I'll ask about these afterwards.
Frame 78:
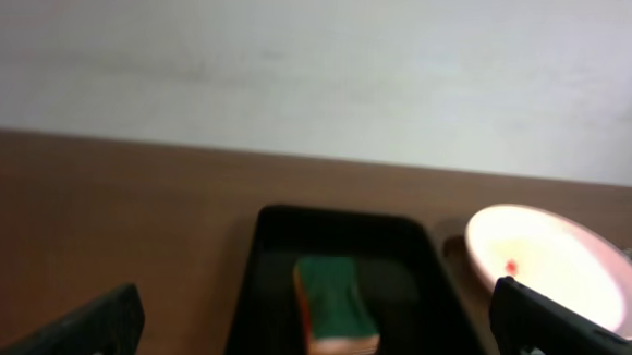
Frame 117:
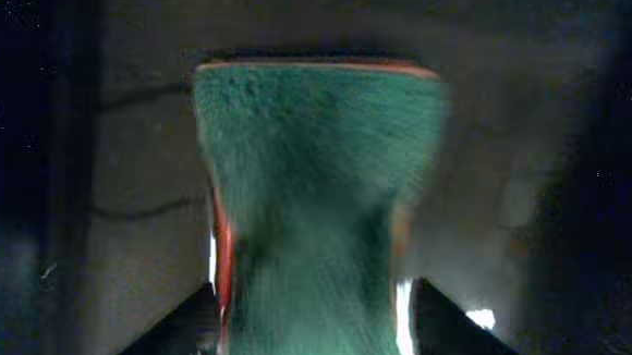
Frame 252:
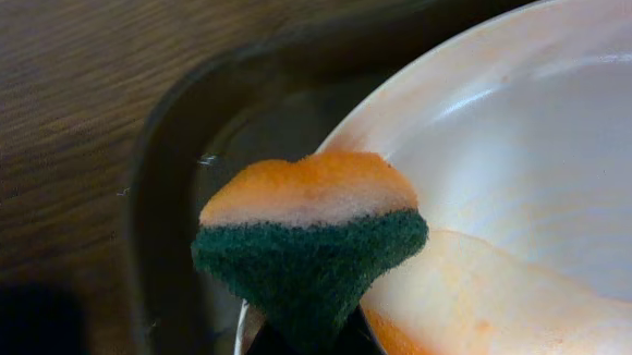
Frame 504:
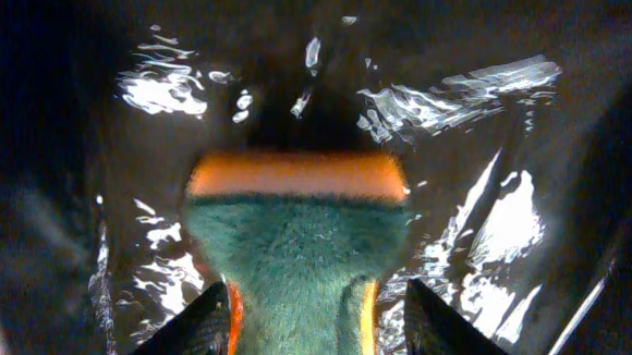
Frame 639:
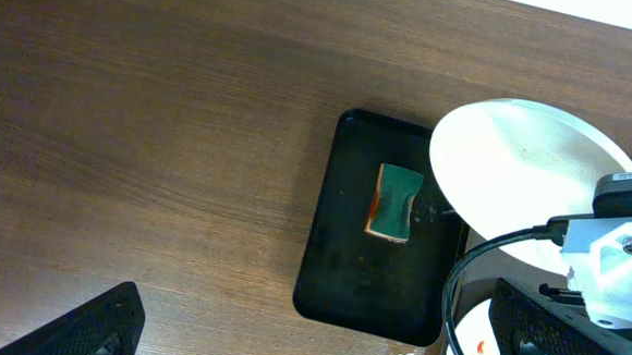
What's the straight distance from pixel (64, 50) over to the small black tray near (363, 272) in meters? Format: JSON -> {"value_m": 0.520}
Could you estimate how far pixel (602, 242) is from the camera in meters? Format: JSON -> {"value_m": 0.149}
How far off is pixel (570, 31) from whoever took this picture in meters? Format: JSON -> {"value_m": 0.538}
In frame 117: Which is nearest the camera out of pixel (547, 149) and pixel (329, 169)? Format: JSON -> {"value": "pixel (329, 169)"}
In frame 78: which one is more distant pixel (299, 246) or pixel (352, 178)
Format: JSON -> {"value": "pixel (352, 178)"}
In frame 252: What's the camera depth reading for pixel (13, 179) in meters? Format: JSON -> {"value_m": 0.139}
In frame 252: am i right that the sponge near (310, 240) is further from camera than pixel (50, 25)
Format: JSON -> {"value": false}
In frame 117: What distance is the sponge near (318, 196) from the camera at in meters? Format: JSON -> {"value_m": 0.102}
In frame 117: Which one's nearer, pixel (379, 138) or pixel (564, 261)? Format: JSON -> {"value": "pixel (379, 138)"}
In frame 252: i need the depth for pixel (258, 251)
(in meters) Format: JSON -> {"value_m": 0.069}
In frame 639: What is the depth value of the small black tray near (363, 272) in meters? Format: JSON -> {"value_m": 0.472}
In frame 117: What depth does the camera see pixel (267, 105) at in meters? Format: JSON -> {"value_m": 0.098}
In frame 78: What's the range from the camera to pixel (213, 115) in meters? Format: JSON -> {"value_m": 0.618}
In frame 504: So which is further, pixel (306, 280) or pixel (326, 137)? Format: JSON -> {"value": "pixel (326, 137)"}
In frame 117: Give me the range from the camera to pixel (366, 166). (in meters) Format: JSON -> {"value_m": 0.103}
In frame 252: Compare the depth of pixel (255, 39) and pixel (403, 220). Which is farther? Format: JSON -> {"value": "pixel (255, 39)"}
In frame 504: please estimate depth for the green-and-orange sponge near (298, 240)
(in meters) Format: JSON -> {"value_m": 0.090}
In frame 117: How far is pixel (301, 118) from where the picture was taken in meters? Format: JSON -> {"value_m": 0.098}
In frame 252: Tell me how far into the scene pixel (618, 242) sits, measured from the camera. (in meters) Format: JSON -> {"value_m": 0.093}
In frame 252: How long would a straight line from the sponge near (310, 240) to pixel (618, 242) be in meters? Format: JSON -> {"value_m": 0.086}
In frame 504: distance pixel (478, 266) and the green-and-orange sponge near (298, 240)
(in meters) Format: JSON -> {"value_m": 0.086}
